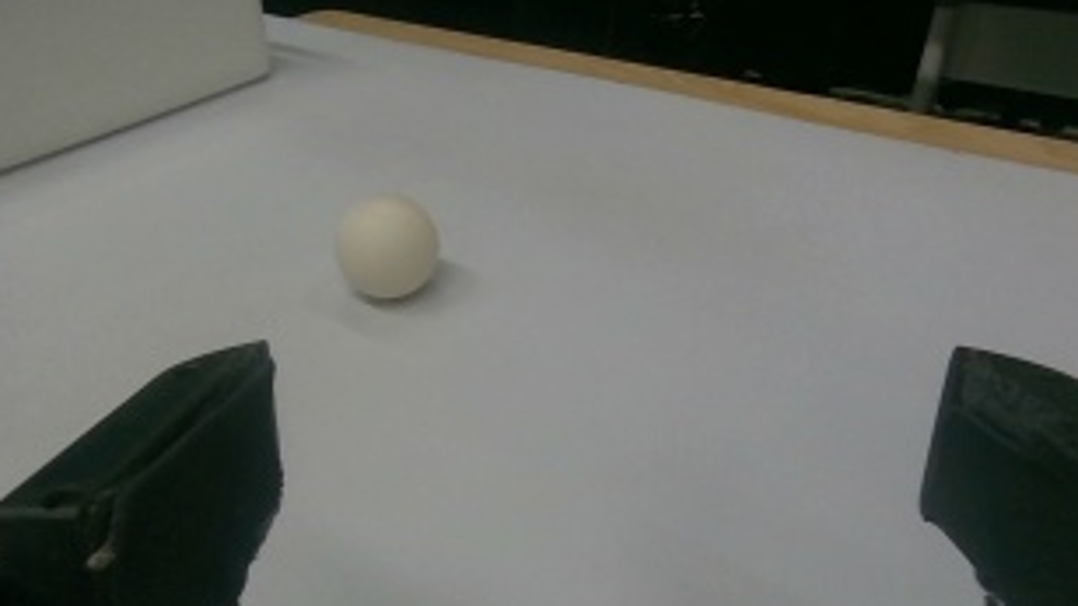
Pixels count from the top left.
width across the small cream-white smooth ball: 3.8 cm
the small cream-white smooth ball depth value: 28.1 cm
